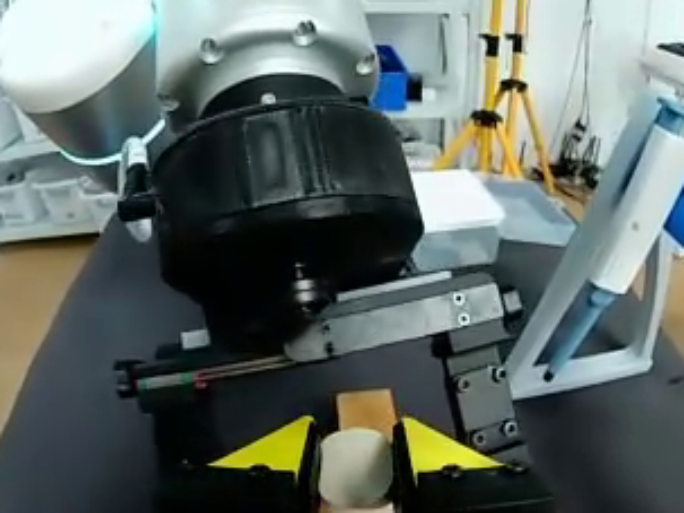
depth from camera for point (x=16, y=367)
Answer in mm. 1406 mm
What depth does the camera see point (x=536, y=161) at? Answer in mm. 2439 mm
I'm wondering how far point (x=16, y=367) is from point (x=265, y=410). Answer in mm. 1529 mm
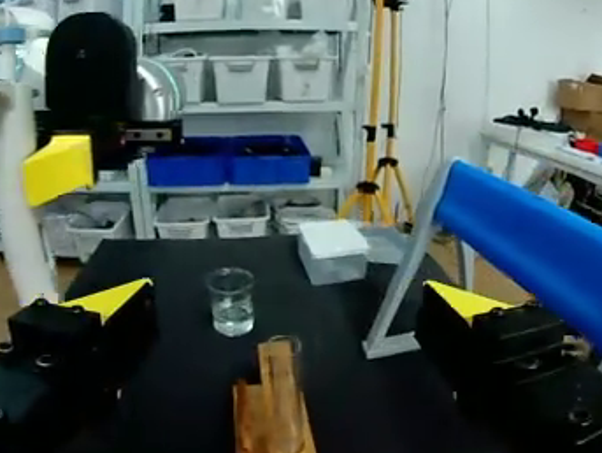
depth from camera for the white box at (x=334, y=248)
Answer in mm. 631 mm
What depth does the camera see point (x=480, y=25) at? Answer in mm. 2288 mm
I'm wondering how far the white box at (x=334, y=248) is from point (x=532, y=262). Answer in mm. 402 mm
